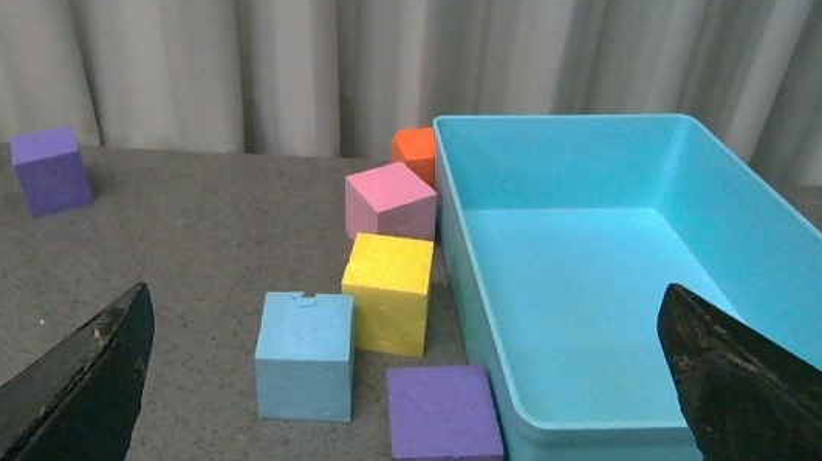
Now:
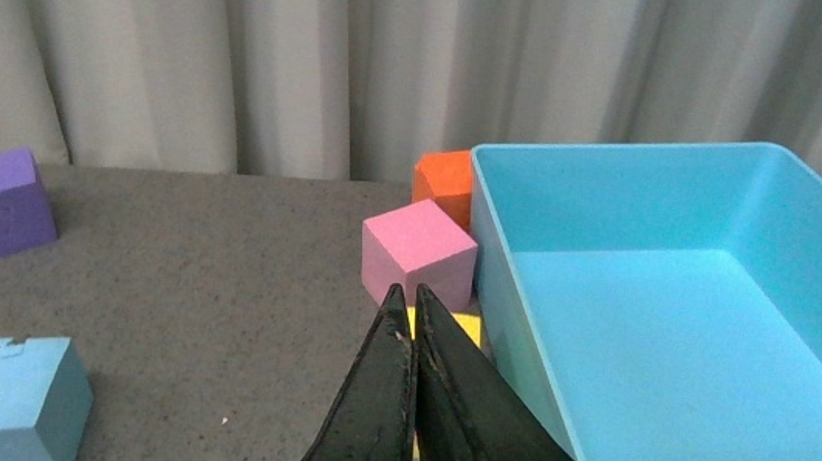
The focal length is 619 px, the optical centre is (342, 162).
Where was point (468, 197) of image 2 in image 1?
[432, 160]
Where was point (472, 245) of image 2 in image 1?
[433, 193]
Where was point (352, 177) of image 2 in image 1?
[342, 155]
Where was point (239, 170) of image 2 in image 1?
[245, 150]
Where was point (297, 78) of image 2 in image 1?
[294, 68]
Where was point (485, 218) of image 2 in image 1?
[441, 171]
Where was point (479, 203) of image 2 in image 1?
[438, 162]
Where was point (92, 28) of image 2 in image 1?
[123, 28]
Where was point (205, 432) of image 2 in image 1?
[216, 335]
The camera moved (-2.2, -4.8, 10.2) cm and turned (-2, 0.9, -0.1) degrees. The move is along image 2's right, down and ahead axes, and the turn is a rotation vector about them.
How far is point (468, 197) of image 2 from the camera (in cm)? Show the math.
In image 1: (432, 160)
Lens distortion: small
Corrected for the turn = (432, 160) rotated by (2, -0.9, 0.1) degrees = (422, 139)
Shift in y = 139 - 197 = -58 px
Pixels from centre = 139 - 162 = -23 px
Depth = (focal length * move down - pixels from centre * move ahead) / shift = (619 * (-4.8) - (-23) * 10.2) / (-58) = (-2971.2 - (-234.6)) / (-58) = -2736.6 / (-58) = 47.2 cm
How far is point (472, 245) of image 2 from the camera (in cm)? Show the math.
In image 1: (433, 193)
Lens distortion: small
Corrected for the turn = (433, 193) rotated by (2, -0.9, 0.1) degrees = (423, 171)
Shift in y = 171 - 245 = -74 px
Pixels from centre = 171 - 162 = 9 px
Depth = (focal length * move down - pixels from centre * move ahead) / shift = (619 * (-4.8) - 9 * 10.2) / (-74) = (-2971.2 - 91.8) / (-74) = -3063 / (-74) = 41.4 cm
